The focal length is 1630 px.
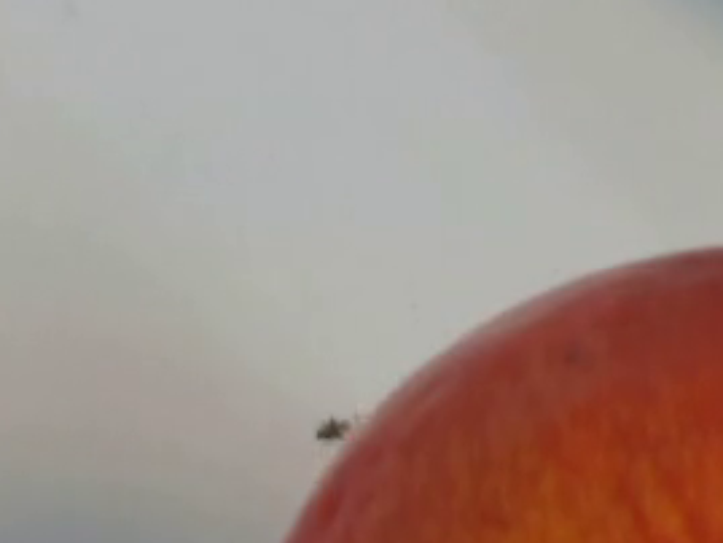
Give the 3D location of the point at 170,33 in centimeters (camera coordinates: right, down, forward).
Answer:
(-2.5, -3.1, 21.5)

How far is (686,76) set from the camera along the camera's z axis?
0.709ft

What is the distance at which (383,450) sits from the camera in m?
0.120

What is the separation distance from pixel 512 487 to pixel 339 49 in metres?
0.114

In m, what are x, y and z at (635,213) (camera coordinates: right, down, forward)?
(0.035, -0.007, 0.218)

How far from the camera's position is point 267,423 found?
219 millimetres

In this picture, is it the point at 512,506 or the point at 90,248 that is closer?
the point at 512,506

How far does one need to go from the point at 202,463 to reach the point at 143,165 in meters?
0.041

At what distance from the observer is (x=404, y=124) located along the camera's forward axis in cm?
21.6

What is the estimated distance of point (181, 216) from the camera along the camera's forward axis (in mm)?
217

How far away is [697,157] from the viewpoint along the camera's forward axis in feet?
0.712

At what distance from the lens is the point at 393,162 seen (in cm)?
21.7

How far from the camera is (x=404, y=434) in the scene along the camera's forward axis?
0.393 feet

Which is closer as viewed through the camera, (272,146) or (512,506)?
(512,506)

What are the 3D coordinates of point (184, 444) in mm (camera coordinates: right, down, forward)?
(-24, 23, 219)

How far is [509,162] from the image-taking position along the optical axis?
0.712 ft

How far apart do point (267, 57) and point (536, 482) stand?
0.381 feet

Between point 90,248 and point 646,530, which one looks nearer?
point 646,530

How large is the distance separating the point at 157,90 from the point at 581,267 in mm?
60

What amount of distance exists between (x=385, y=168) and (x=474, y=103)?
1.4 cm

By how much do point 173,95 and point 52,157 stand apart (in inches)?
0.71
